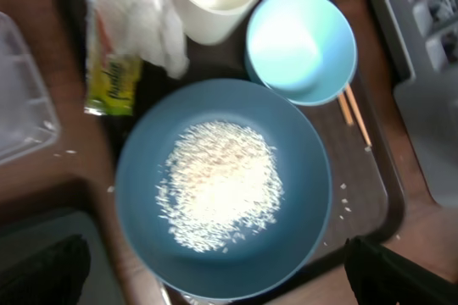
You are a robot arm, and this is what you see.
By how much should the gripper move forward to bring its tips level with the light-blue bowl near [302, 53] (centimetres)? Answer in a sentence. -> Counting only the direction the gripper points, the light-blue bowl near [302, 53] is ahead of the jaw tips by 27.4 cm.
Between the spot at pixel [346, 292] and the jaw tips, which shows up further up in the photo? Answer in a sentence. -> In the photo, the jaw tips appear further up.
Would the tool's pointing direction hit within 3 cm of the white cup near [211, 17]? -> No.
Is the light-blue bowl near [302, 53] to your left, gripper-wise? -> No.
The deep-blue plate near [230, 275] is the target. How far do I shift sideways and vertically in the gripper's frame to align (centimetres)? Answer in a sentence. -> The gripper should go 1.4 cm to the right and 15.9 cm down.
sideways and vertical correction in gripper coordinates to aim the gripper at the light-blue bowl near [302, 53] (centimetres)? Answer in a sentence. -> It's 10.2 cm to the right and 3.5 cm up in the gripper's frame.
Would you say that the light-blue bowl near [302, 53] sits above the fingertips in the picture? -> Yes.
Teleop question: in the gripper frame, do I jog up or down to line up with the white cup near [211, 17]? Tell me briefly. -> You'd move up.
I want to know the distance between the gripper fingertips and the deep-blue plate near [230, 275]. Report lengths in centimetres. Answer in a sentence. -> The distance separating the deep-blue plate near [230, 275] from the fingertips is 20.2 cm.
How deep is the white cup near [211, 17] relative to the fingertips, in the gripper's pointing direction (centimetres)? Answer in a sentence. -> Moving straight along its axis, the tool tip reaches the level of the white cup near [211, 17] after 19.1 cm.
